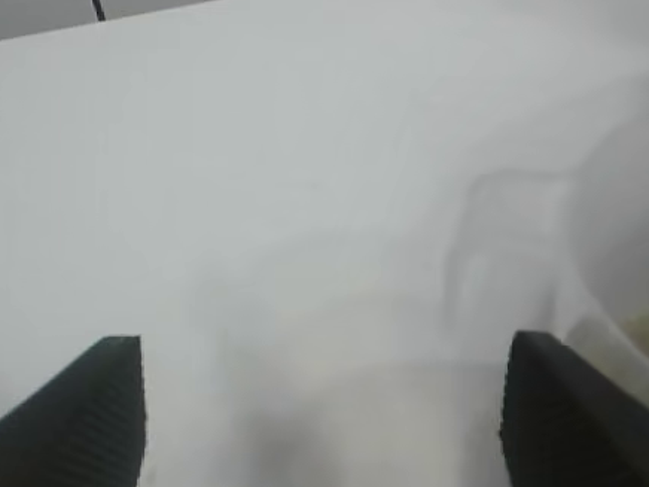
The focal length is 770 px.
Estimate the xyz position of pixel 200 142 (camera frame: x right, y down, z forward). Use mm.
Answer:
(-45, -37, 276)

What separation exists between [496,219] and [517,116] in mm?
54

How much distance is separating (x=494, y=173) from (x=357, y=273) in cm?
6.2

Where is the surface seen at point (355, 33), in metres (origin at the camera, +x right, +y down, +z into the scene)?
(0.013, -0.089, 0.320)

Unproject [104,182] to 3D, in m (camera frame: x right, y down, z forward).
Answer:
(-0.075, -0.021, 0.264)

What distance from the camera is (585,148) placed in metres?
0.259

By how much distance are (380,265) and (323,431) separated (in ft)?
0.184

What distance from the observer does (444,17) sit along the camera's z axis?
0.324 meters

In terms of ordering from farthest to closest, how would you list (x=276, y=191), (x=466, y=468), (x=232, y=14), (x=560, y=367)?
(x=232, y=14)
(x=276, y=191)
(x=466, y=468)
(x=560, y=367)

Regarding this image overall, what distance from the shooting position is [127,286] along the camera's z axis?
0.231 metres

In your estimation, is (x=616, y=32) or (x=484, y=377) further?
(x=616, y=32)

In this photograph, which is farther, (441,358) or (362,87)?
(362,87)

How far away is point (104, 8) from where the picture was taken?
38.2 centimetres

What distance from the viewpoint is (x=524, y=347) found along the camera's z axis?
0.113 metres

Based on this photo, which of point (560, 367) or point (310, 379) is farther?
point (310, 379)

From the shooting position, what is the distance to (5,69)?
323 mm

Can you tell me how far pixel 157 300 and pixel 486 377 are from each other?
0.314ft

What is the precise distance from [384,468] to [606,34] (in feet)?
0.682

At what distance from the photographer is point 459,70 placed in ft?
0.970

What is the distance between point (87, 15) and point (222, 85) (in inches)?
4.81

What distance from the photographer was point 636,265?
22.0cm

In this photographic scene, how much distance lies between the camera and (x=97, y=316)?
0.224m

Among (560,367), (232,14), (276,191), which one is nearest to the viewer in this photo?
(560,367)
